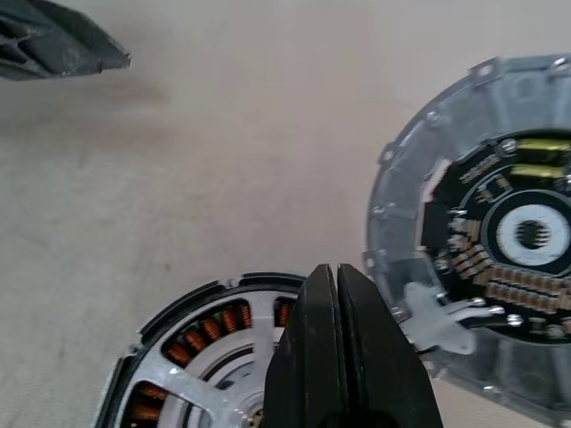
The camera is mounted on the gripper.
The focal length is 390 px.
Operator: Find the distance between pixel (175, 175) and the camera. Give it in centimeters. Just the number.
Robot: 17.8
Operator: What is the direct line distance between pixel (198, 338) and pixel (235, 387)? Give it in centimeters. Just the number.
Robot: 1.9
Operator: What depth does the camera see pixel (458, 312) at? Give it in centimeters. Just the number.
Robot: 10.0
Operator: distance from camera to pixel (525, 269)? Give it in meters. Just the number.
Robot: 0.094
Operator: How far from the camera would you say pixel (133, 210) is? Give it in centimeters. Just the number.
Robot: 16.5
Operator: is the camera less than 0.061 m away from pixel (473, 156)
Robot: No
